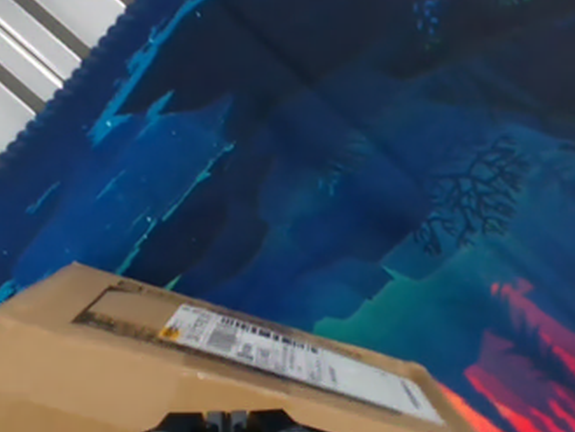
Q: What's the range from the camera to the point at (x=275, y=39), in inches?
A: 17.7 inches from the camera.
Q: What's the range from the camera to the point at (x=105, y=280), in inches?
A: 15.6 inches from the camera.
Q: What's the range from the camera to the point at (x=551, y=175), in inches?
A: 18.1 inches from the camera.
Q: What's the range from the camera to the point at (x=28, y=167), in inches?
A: 17.5 inches from the camera.
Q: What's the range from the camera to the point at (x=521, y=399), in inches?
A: 18.2 inches from the camera.
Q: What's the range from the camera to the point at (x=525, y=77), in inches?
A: 18.0 inches from the camera.
